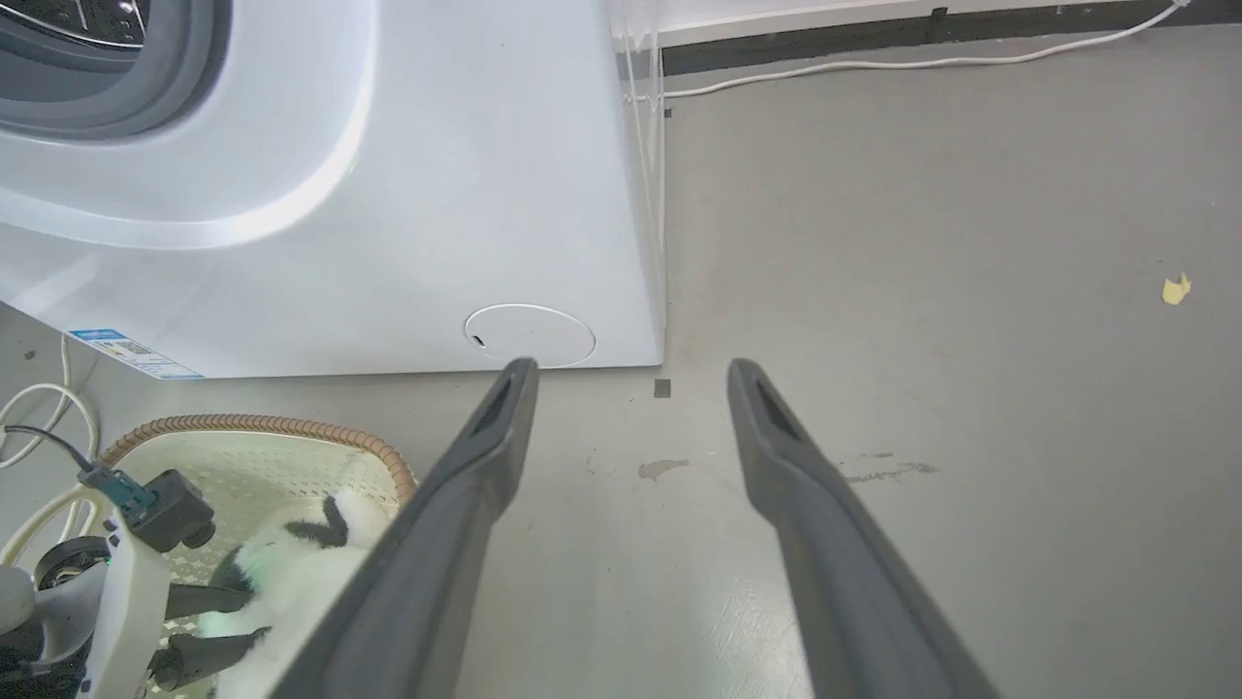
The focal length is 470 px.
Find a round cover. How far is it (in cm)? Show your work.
Location: (529, 336)
Endpoints: (465, 324), (595, 345)
Apparent span = sqrt((595 - 465)**2 + (345 - 324)**2) = 132 px
Real span ~ 11.2 cm
Distance from the camera = focal length * real span / apparent span = 470 * 11.2 / 132 = 39.9 cm
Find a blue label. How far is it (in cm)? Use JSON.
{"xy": [132, 352], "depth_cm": 48.6}
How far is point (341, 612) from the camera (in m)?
0.058
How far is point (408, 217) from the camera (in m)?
0.290
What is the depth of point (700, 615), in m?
0.371
